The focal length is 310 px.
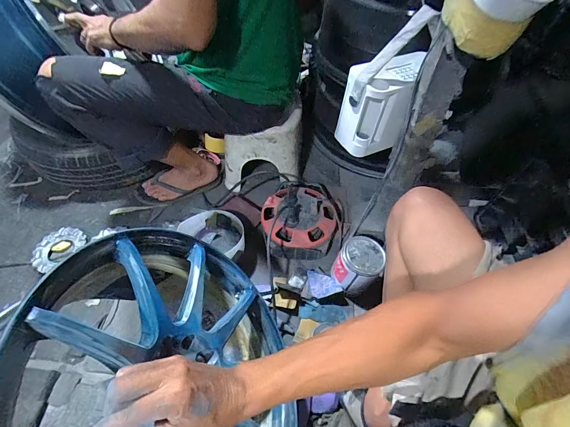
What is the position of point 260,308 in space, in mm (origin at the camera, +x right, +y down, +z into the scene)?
(-48, 185, 600)

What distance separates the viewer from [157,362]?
0.312 m

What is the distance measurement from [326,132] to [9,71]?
2.688 feet

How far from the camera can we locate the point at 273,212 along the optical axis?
848 mm

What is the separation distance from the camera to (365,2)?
665mm

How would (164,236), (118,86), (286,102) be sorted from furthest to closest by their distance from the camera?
(286,102)
(118,86)
(164,236)

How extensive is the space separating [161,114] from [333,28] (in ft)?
1.588

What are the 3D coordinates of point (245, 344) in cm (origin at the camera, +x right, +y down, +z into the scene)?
(-7.5, 25.1, 58.8)

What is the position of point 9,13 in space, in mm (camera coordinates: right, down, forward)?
(-550, -399, 616)

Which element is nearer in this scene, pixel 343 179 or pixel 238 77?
pixel 238 77

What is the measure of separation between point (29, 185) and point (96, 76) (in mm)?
577

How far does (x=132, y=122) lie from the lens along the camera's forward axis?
2.321 ft

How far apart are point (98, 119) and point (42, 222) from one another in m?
0.431

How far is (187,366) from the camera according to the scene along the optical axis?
304 millimetres

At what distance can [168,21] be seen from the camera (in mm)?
498

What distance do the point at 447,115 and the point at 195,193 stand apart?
2.299 ft

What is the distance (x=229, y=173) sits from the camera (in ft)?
3.061

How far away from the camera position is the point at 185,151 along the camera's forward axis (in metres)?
0.842

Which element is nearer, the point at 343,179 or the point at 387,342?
the point at 387,342

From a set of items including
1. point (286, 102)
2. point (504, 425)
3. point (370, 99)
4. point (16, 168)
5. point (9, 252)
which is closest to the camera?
point (504, 425)

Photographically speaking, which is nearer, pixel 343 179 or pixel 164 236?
pixel 164 236

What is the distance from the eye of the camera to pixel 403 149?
625mm

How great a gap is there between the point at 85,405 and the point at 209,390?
0.513m
